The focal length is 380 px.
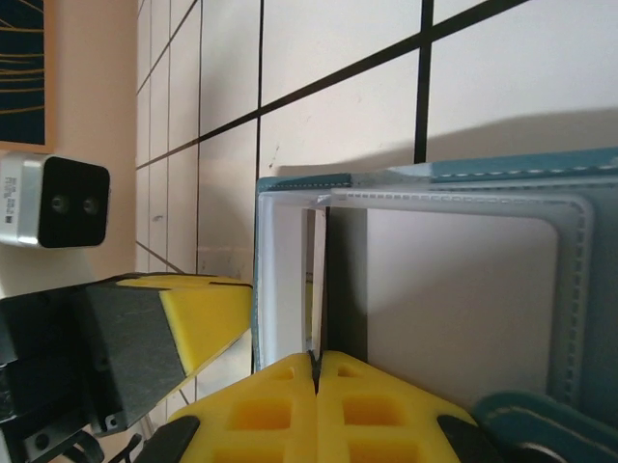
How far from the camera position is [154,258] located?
1.365 feet

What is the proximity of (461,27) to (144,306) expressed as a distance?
0.467 feet

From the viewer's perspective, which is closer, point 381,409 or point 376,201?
point 381,409

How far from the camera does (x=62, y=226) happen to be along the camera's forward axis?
17.4cm

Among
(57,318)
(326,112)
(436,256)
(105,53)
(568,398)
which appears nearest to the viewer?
(568,398)

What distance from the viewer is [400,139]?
0.102 metres

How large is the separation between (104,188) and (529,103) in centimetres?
19.5

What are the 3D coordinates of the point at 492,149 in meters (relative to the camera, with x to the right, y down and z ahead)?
(0.039, -0.018, 0.080)

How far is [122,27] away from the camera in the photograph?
555 millimetres

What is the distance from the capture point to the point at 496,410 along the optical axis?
70mm

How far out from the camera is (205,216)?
9.93 inches

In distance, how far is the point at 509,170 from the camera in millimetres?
73

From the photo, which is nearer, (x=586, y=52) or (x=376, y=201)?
(x=586, y=52)

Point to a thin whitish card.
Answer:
[315, 280]

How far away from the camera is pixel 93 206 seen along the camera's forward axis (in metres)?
0.192

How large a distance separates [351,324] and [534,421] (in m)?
0.050

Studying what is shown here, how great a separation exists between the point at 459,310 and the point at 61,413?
16.8cm

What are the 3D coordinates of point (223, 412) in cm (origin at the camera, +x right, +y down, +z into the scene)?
(-1.5, 3.0, 6.5)
